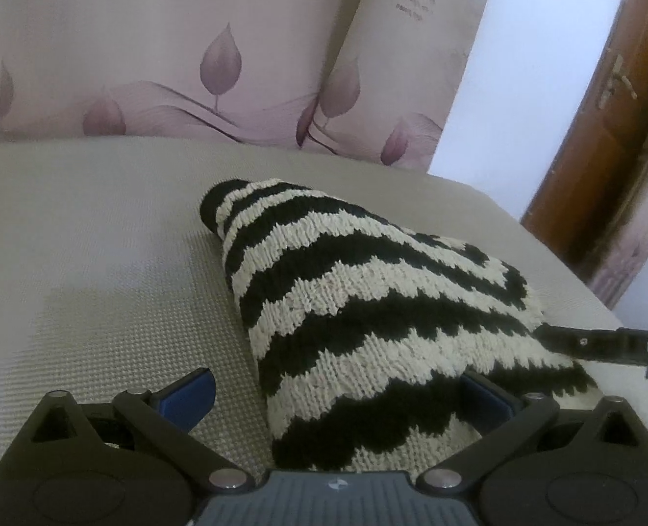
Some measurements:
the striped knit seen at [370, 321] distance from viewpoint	5 inches.
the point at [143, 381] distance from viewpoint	6 inches.
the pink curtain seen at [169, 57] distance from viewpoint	14 inches.
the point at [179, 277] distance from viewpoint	9 inches.
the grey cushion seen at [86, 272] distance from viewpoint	8 inches.
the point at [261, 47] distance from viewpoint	16 inches.
